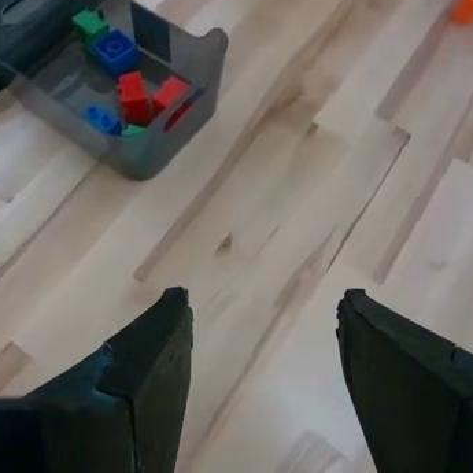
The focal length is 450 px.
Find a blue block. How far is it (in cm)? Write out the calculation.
Position in the image: (117, 54)
Edge pixels: (101, 63), (133, 42)
Size in pixels = sqrt((133 - 101)**2 + (63 - 42)**2) = 38 px
Physical size ~ 3.9 cm
Depth = focal length * physical size / size in pixels = 450 * 3.9 / 38 = 46.2 cm
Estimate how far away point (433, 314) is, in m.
0.361
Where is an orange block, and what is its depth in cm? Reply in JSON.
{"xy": [464, 4], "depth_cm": 47.6}
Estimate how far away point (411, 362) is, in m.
0.070
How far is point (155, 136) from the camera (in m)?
0.351
